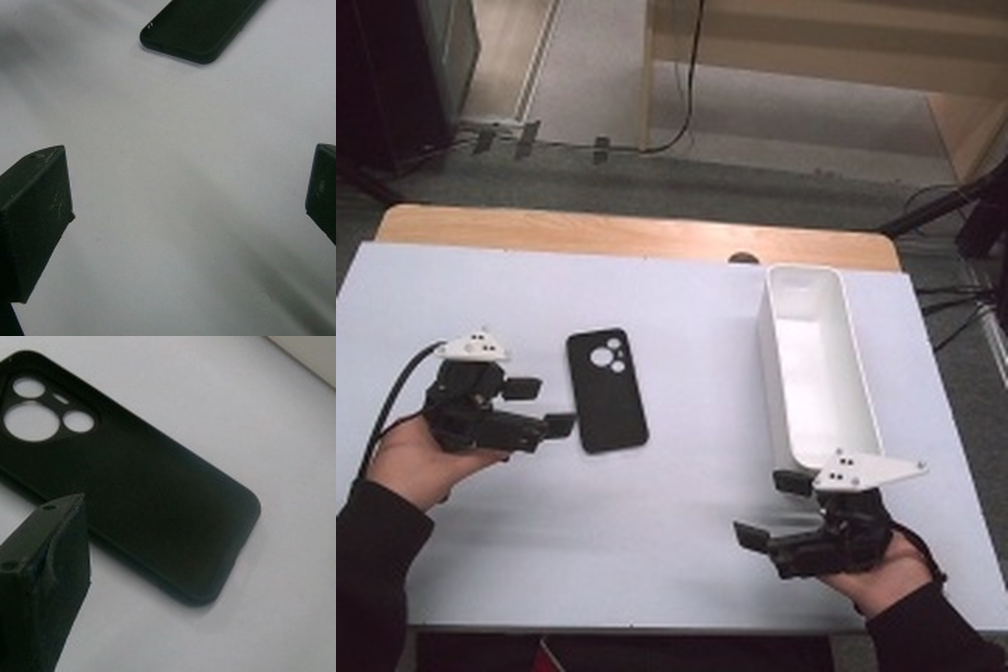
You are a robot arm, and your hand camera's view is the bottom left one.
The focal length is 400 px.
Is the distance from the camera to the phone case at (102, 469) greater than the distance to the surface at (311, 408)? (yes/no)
no
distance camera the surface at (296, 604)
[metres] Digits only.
0.199
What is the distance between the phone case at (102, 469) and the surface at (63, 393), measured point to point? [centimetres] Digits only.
5.9
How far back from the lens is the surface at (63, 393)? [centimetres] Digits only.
23.4
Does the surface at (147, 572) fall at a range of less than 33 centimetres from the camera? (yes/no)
yes
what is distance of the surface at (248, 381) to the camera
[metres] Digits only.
0.291
